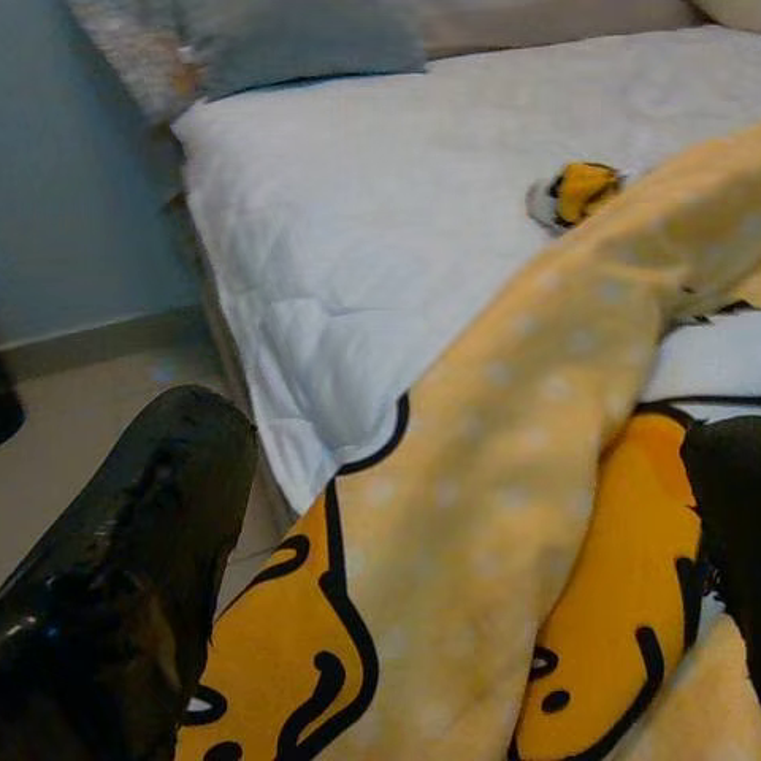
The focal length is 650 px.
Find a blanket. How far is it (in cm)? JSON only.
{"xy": [379, 641], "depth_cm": 21.0}
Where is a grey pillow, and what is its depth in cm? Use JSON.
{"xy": [249, 43], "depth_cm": 104.3}
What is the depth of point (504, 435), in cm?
25.1
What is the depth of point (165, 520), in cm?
6.9
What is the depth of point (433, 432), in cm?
24.5
